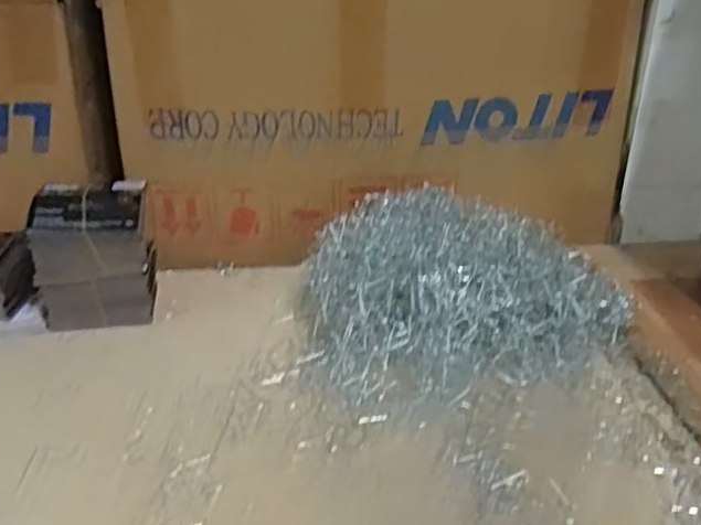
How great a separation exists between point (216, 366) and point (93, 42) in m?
0.360

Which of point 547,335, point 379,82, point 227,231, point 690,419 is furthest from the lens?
point 227,231

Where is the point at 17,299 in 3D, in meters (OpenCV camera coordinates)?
(-0.325, 0.036, 0.722)

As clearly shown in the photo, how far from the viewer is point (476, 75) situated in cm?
79.5

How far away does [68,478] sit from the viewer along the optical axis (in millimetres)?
553

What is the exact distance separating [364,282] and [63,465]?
11.48 inches

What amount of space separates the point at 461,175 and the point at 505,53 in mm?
141

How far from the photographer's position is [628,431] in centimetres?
60.4

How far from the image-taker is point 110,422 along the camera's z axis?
0.606 meters

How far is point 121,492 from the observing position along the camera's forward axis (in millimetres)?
538

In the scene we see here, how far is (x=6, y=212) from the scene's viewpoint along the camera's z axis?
790mm

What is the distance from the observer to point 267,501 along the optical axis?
0.535 m

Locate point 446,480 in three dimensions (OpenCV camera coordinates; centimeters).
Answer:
(7.2, 16.3, 54.7)

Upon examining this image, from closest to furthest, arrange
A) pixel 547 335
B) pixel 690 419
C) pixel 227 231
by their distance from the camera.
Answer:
pixel 690 419
pixel 547 335
pixel 227 231

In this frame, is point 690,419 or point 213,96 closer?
point 690,419

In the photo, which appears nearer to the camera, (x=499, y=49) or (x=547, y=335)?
(x=547, y=335)

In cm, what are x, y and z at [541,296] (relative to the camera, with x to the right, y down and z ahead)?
(17.7, 3.1, 67.9)

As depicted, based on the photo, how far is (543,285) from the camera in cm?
67.9

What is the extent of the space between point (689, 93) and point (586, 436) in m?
0.454

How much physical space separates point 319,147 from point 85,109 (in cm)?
25.0

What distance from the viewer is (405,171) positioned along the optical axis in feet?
2.700

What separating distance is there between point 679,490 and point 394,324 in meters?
0.262

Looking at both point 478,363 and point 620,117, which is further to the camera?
point 620,117
